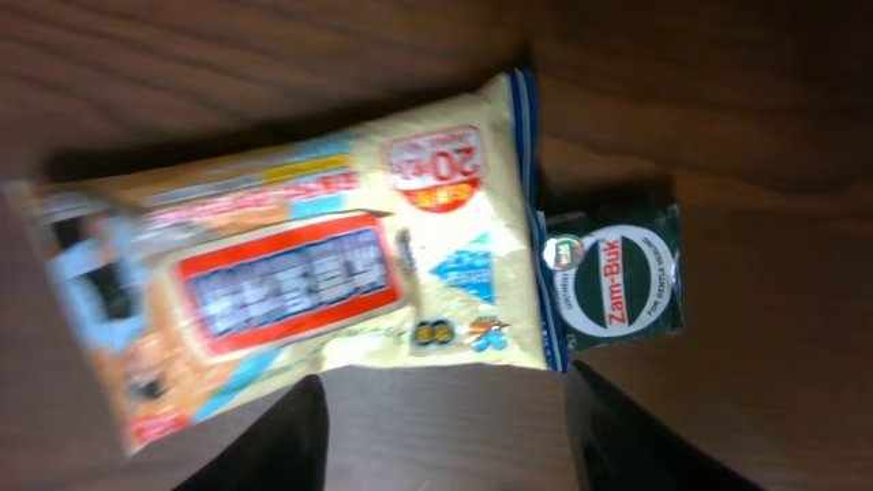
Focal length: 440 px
[INFO] the snack bag @ (265, 266) lateral displacement: left: 2.7 inches
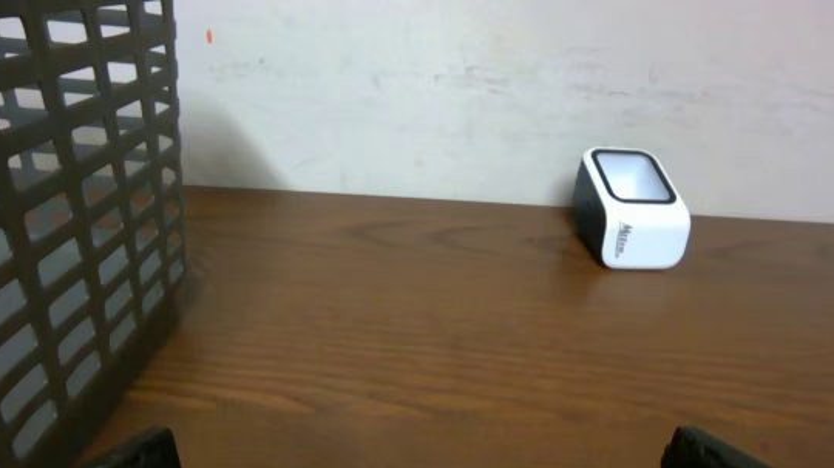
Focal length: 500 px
[INFO] the basket @ (51, 201) lateral displacement: left: 6.5 inches
